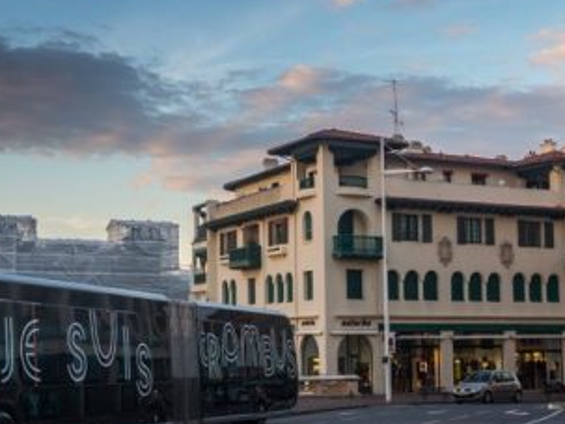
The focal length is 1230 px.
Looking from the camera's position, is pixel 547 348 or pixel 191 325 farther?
pixel 547 348

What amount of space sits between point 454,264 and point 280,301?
1034 centimetres

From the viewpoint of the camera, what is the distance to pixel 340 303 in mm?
67832

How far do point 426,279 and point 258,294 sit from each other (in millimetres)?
10201

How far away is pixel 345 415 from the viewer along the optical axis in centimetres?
4268

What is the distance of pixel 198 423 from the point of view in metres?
29.8

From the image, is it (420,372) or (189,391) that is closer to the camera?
(189,391)

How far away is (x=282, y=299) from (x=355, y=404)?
18.9m

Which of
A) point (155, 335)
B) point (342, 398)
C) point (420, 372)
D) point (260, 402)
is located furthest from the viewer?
point (420, 372)

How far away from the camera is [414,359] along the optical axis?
232ft

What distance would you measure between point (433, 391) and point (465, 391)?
1141 centimetres

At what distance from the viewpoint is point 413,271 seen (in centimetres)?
7063

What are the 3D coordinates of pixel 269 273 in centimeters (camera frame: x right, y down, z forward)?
(-78, 365, 7310)

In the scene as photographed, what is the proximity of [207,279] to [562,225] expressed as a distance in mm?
22565

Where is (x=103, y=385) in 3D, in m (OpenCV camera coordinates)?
(-3.63, 3.51, 24.82)

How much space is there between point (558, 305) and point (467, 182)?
9440mm

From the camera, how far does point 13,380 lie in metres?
21.4

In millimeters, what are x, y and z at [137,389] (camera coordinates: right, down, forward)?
(-3144, 3830, 26513)

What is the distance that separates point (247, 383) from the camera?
107 feet

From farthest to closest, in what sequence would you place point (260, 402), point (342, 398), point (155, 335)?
point (342, 398)
point (260, 402)
point (155, 335)

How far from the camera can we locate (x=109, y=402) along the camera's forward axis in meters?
25.0

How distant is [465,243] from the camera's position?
239 feet

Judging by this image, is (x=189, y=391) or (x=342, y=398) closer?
(x=189, y=391)
